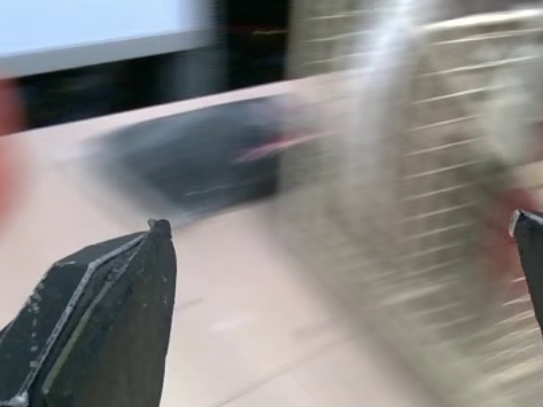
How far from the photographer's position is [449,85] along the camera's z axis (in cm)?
21.7

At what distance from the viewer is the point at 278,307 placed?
0.325 metres

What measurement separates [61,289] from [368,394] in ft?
0.764

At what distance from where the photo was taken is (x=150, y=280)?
0.279ft

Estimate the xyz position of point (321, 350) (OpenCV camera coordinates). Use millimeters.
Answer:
(28, 83, 296)

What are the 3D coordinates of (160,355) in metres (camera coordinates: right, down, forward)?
(-0.019, 0.026, 0.089)

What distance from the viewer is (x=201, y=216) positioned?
1.299 feet

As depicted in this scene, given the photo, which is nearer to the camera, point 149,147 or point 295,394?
point 295,394

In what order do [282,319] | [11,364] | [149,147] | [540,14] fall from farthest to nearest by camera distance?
[149,147], [282,319], [540,14], [11,364]

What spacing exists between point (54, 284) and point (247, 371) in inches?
8.96

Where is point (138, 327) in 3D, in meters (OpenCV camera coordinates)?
(-0.020, 0.018, 0.079)

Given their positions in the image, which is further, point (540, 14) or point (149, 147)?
point (149, 147)

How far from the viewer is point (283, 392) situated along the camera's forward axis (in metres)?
0.271

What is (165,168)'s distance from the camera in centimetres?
45.1

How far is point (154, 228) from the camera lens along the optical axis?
0.093 metres

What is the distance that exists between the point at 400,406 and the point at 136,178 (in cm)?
27.9

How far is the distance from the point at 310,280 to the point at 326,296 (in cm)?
1.8

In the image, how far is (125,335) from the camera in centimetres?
7.3

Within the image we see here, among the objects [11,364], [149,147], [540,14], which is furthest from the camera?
[149,147]

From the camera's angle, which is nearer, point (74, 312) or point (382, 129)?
point (74, 312)

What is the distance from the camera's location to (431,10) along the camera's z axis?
213 millimetres

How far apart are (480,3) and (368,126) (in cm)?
7.2

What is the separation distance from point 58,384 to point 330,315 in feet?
0.893
